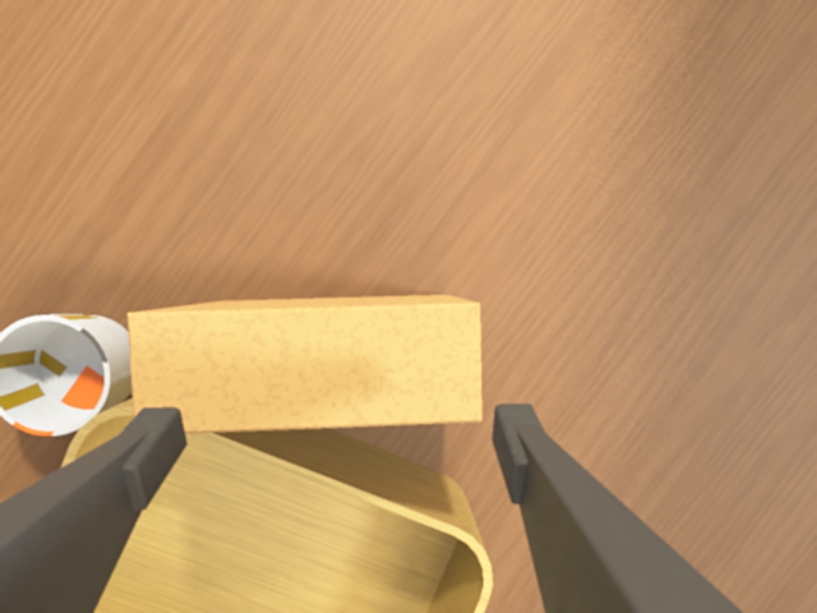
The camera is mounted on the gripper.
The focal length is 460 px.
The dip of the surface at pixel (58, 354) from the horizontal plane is 0°.
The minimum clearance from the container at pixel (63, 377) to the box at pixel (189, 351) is 3.0 cm.
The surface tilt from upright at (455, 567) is 0°.
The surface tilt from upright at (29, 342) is 5°.
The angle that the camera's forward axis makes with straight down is 4°.
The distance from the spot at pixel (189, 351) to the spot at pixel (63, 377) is 9.7 cm.
